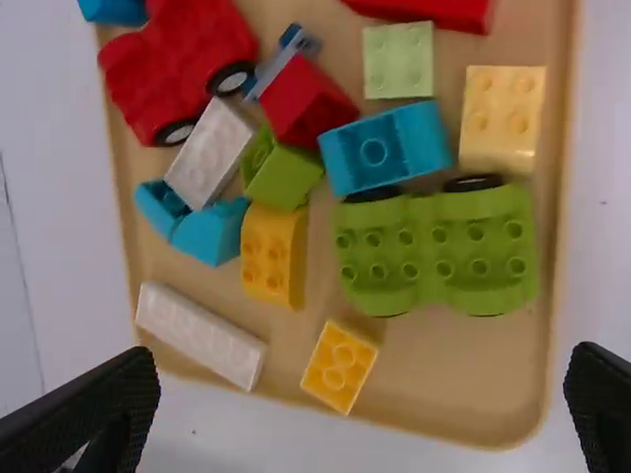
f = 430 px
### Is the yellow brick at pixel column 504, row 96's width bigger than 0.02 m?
yes

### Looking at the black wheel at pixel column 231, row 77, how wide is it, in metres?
0.014 m

